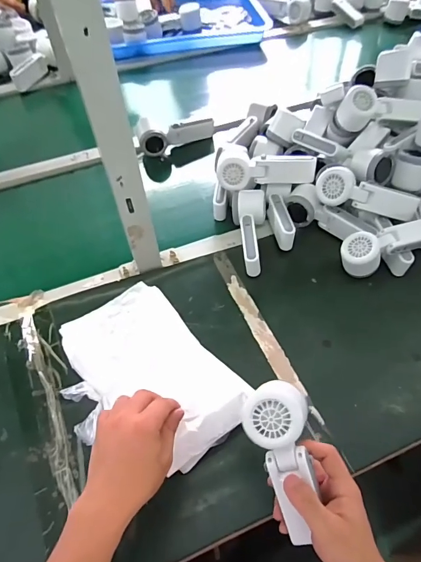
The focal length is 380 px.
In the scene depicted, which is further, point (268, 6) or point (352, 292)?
point (268, 6)

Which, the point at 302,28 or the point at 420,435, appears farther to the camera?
the point at 302,28

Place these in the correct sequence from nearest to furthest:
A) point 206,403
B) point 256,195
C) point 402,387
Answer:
point 206,403
point 402,387
point 256,195

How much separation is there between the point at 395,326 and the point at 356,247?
137 mm

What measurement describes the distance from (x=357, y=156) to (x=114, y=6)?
87.5cm

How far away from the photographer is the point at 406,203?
633mm

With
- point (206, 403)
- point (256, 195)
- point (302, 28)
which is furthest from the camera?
point (302, 28)

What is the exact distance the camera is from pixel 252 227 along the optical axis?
64.9cm

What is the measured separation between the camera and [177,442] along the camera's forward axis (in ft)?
1.411

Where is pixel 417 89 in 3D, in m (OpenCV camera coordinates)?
(0.374, -0.336, 0.729)

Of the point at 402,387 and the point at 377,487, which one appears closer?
the point at 402,387

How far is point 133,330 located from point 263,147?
47.0 centimetres

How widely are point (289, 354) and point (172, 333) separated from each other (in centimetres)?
17.5

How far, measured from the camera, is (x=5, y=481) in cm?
45.5

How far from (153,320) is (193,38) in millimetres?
954

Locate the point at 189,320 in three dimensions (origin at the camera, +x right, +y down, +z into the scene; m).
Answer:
(-0.031, 0.063, 0.581)

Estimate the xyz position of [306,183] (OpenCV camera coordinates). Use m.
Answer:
(0.170, -0.163, 0.691)

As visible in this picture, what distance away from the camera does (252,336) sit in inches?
22.39

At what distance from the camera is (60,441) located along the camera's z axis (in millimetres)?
478

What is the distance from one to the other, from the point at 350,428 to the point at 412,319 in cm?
21.3

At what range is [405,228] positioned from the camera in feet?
1.996

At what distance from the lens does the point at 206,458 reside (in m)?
0.447

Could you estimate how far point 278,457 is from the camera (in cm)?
34.4
